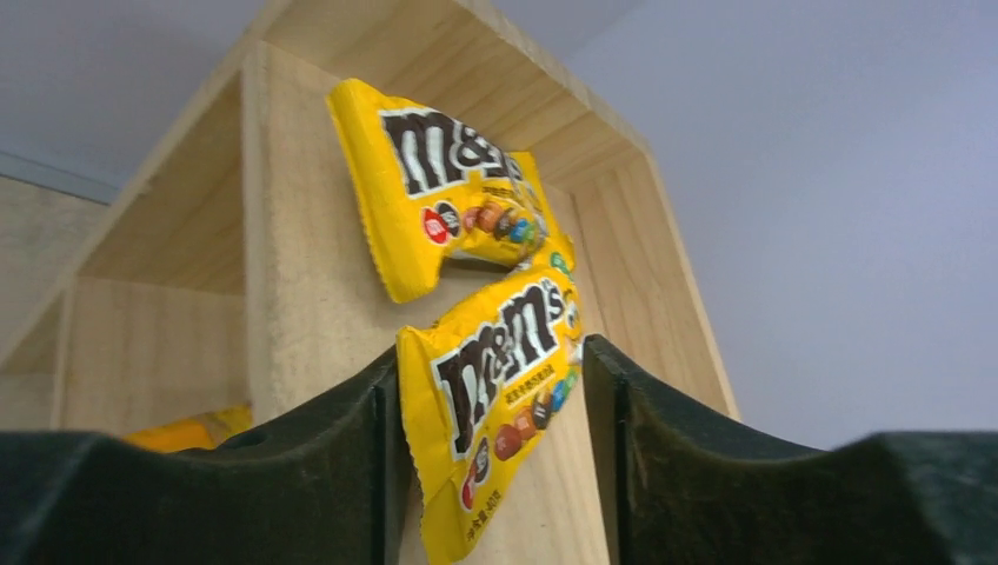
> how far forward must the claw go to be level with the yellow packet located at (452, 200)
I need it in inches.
1.9 inches
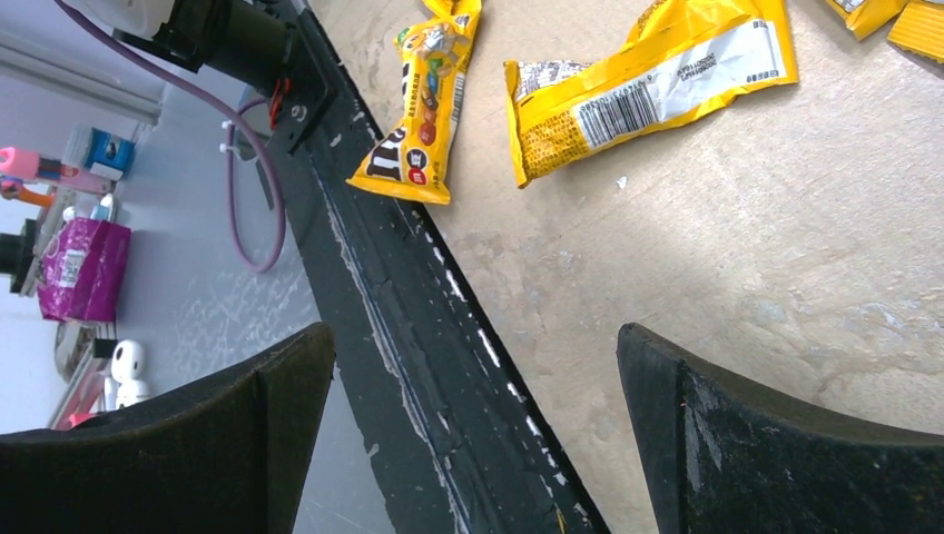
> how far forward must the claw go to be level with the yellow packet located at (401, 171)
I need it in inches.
5.4 inches
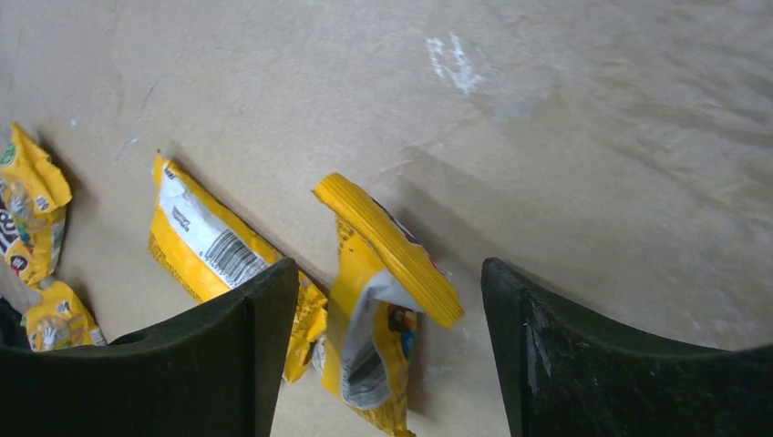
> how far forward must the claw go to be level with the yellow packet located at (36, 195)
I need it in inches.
3.3 inches
